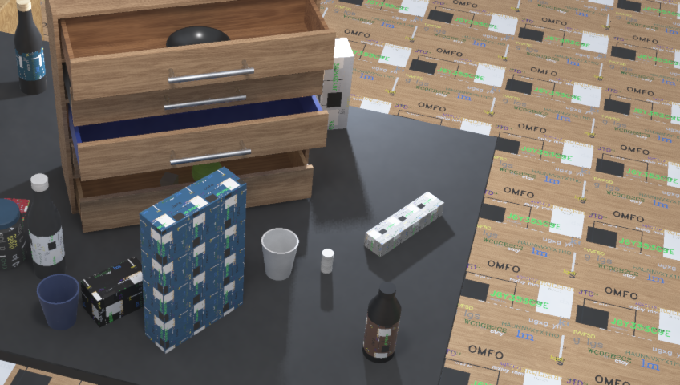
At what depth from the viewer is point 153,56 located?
2040mm

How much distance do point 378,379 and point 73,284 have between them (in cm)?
58.3

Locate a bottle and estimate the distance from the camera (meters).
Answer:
(45,231), 2.165 meters

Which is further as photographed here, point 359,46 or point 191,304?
point 359,46

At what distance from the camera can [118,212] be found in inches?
91.91

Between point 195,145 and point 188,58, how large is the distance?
20.2 cm

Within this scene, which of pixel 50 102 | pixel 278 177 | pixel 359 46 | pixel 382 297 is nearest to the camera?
pixel 382 297

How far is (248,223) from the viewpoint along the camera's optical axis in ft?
7.914

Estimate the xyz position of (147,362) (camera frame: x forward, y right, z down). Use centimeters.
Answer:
(211.7, -34.7, 30.7)

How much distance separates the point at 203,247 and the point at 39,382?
4.529 feet

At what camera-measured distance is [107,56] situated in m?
2.016

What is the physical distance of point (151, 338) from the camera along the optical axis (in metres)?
2.151

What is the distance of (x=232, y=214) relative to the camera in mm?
2060

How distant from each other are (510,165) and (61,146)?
2035 mm

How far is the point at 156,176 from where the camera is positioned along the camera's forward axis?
8.148ft

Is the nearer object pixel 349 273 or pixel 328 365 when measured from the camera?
pixel 328 365

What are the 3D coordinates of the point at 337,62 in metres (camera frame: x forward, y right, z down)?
(2.542, -0.006, -0.282)

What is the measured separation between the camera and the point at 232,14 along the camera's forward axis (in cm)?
222.4
